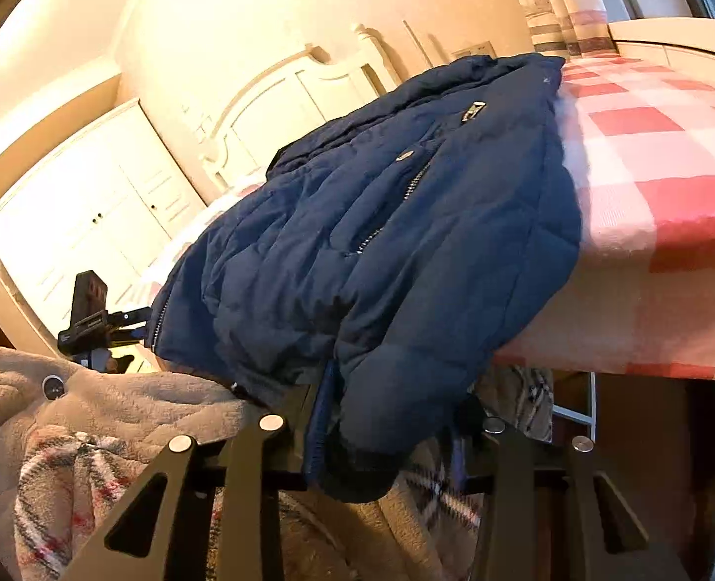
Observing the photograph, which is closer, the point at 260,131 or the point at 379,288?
the point at 379,288

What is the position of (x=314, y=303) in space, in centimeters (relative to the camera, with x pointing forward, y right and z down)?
(12.4, -1.7, 0.5)

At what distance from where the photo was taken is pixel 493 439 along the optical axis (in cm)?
6.9

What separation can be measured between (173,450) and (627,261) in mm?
149

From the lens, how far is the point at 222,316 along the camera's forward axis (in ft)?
0.548

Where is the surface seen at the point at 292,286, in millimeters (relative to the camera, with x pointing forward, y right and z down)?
(135, -29, -2)

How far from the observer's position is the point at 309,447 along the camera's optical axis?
2.92 inches

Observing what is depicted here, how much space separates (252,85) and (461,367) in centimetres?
180.0

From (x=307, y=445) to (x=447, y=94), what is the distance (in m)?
0.346

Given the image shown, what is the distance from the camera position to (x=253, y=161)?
1.761 meters

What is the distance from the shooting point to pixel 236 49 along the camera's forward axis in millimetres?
1227

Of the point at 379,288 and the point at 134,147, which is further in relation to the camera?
the point at 134,147

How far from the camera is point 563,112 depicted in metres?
0.151

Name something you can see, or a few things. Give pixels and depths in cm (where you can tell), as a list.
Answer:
- red-and-white checked plastic-covered sheet (669, 173)
- white wardrobe doors (90, 212)
- white headboard (283, 99): 135.3 cm
- dark navy quilted puffer jacket (397, 242): 11.1 cm

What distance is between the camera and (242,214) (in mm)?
215

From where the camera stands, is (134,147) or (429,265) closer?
(429,265)

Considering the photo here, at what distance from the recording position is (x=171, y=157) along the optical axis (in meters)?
2.108
